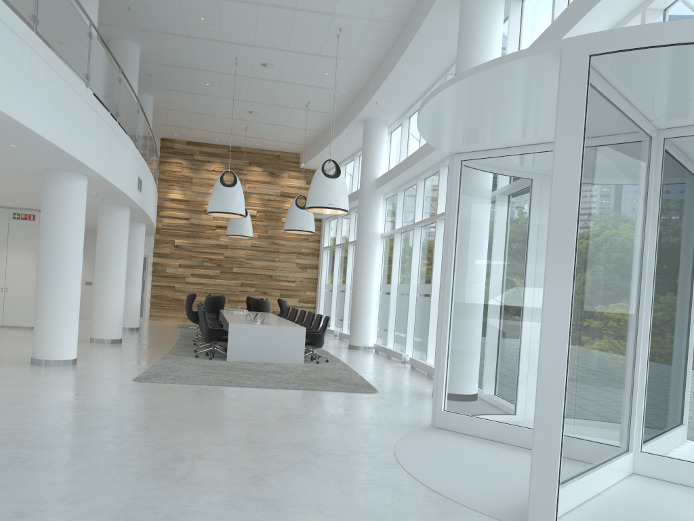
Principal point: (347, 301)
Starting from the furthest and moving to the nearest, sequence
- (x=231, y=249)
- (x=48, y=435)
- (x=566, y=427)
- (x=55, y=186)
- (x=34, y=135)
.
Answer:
(x=231, y=249) → (x=55, y=186) → (x=34, y=135) → (x=48, y=435) → (x=566, y=427)

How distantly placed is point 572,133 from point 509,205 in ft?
8.52

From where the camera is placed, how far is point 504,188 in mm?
6441

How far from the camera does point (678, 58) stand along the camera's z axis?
354cm

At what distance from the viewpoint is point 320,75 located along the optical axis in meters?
14.6

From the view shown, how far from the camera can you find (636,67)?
3.63m

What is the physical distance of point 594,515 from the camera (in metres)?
3.70

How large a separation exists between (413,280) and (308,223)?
13.4 feet

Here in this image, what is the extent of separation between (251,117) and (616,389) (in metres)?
16.8

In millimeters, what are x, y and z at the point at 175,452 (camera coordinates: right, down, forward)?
(-1470, 1287, 5163)

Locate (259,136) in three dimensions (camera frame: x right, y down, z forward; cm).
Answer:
(-301, -573, 2075)

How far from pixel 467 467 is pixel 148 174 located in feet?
38.7

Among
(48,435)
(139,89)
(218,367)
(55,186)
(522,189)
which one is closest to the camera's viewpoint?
(48,435)

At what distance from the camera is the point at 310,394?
8.53 m

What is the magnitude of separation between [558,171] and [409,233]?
10.9 m

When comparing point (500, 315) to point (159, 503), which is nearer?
point (159, 503)

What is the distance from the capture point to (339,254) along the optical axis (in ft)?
70.7

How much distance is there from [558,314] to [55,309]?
8.20m

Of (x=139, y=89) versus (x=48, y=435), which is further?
(x=139, y=89)

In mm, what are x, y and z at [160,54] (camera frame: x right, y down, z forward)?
(-4330, -5735, 13936)

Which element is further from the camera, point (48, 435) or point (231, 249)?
point (231, 249)

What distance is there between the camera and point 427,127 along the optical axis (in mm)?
5848

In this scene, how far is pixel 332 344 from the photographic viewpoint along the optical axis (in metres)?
17.0
